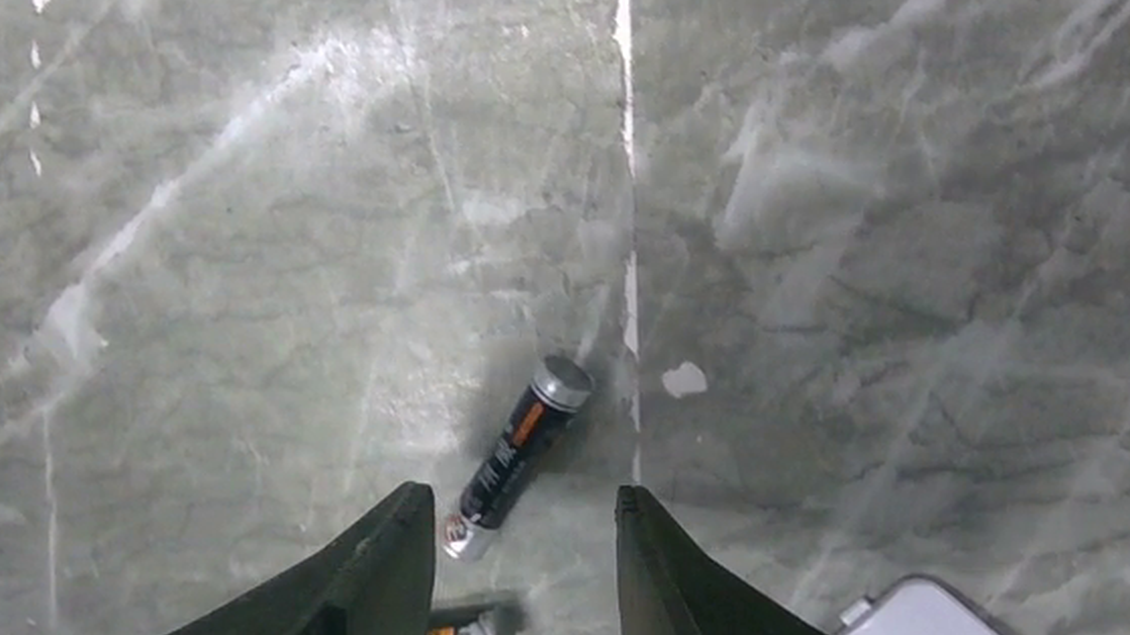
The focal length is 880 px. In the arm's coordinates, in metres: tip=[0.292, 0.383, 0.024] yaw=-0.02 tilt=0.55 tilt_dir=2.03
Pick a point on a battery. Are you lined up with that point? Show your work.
Battery: pixel (552, 401)
Going straight down, the gripper lands at: (530, 482)
Error right in the image ≈ 0.005 m
Error up in the image ≈ 0.016 m
Image right, in the arm's axes = (cos(yaw), sin(yaw)) = (cos(-0.02), sin(-0.02)) = (1.000, -0.020)
Image up, in the arm's axes = (-sin(yaw), cos(yaw)) = (0.020, 1.000)
Move = error right × image right + error up × image up = 0.005 × (1.000, -0.020) + 0.016 × (0.020, 1.000) = (0.005, 0.016) m
Goal = tip + move = (0.292, 0.383) + (0.005, 0.016) = (0.297, 0.399) m
Length of the move = √(0.005² + 0.016²) = 0.017 m
Lined up (within 0.02 m)? 0.017 < 0.02, so yes
